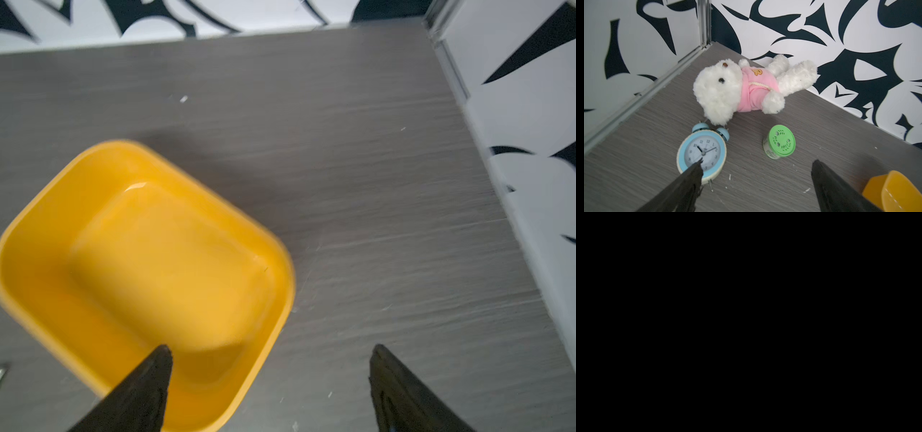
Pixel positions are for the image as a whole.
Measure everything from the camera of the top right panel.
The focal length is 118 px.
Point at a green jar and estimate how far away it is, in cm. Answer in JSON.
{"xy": [780, 145], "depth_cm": 27.1}
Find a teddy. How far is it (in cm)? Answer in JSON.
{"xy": [730, 88], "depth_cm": 25.1}
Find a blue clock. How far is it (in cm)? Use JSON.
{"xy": [702, 152], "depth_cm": 20.3}
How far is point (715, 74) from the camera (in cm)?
24.6
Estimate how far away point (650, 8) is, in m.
0.28
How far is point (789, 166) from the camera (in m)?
0.30
